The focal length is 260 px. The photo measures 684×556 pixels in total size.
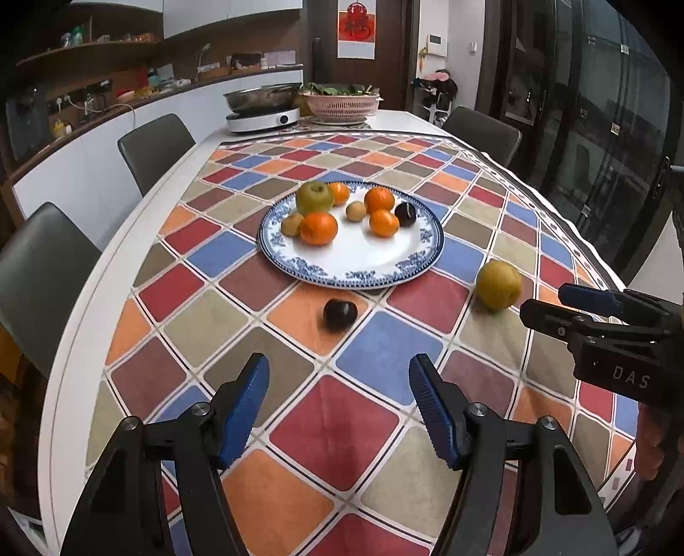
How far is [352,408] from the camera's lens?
0.563ft

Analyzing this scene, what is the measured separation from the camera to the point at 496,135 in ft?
1.993

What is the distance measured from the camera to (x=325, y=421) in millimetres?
165

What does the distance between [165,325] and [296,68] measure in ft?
6.390

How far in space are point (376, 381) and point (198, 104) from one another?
208.6cm

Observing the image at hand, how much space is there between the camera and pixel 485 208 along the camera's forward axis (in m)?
0.369

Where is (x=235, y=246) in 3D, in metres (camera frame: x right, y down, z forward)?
(-0.123, -0.052, 0.292)

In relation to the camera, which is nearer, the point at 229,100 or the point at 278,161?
the point at 278,161

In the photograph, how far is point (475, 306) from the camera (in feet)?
0.764

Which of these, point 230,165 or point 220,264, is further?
point 230,165

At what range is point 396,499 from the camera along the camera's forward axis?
0.415 feet

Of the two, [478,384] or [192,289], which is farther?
[192,289]

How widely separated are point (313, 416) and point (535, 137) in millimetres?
1837

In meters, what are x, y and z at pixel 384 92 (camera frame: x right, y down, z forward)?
(0.408, -1.795, 1.864)

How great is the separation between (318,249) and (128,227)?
35.5 centimetres

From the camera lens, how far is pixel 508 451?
0.060 meters

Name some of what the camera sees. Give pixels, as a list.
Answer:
- desk (77,385)

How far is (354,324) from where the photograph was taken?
220 mm
